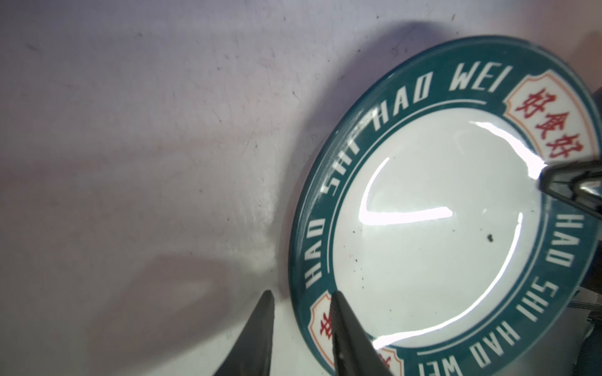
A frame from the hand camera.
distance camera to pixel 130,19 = 7 cm
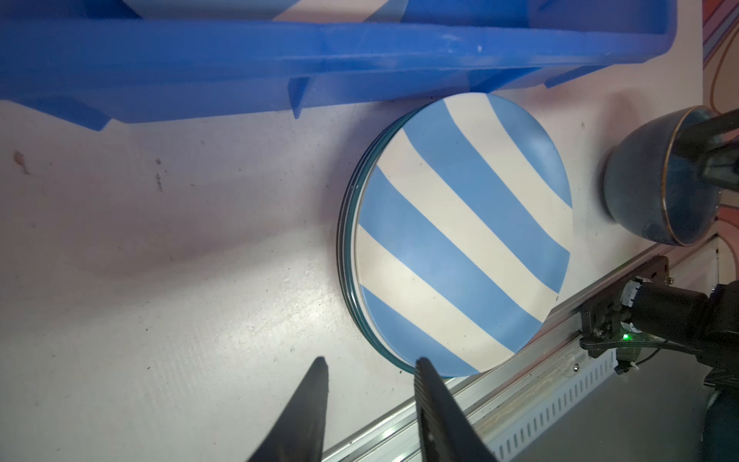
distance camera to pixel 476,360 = 21 cm
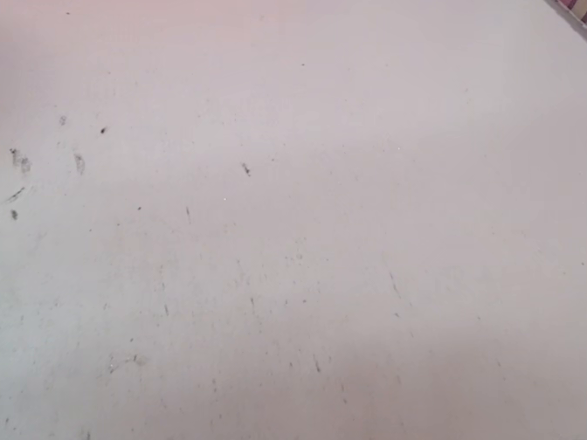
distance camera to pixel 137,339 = 20 cm
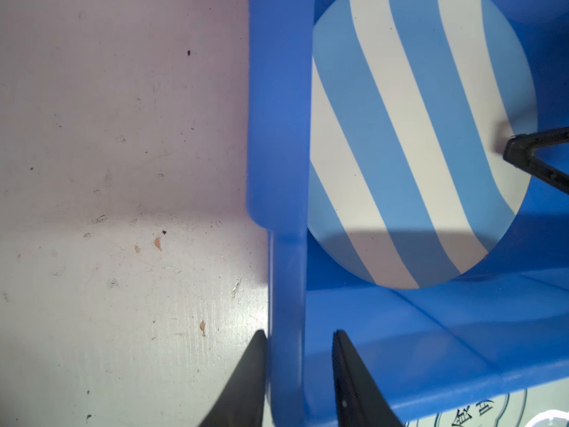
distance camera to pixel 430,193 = 17 cm
